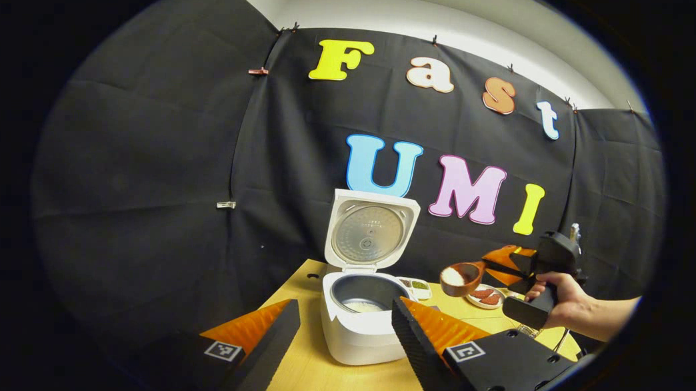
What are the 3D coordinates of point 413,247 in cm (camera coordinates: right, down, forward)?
(29.8, 26.3, 90.1)

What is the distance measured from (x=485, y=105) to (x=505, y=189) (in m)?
0.472

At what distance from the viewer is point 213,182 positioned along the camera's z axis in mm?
756

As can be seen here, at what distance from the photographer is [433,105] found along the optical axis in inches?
33.02

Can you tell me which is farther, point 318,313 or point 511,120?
point 511,120

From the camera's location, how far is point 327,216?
3.073 ft

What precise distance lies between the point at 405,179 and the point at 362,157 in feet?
0.701

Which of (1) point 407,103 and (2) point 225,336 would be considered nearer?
(2) point 225,336

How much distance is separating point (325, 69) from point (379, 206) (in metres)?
0.804

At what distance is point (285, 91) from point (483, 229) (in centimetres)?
116.9

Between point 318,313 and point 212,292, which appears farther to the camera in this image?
point 212,292

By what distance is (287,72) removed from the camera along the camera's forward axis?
2.793 feet

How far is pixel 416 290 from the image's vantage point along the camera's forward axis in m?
0.731

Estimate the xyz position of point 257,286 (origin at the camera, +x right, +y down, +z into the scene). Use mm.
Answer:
(-483, 546, 969)

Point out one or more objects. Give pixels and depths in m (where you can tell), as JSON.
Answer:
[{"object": "white rice cooker", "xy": [359, 324], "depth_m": 0.316}, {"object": "wooden spoon", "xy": [461, 278]}]

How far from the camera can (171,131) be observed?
494 millimetres

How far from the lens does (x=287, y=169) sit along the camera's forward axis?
91.0 cm

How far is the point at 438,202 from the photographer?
0.877 m
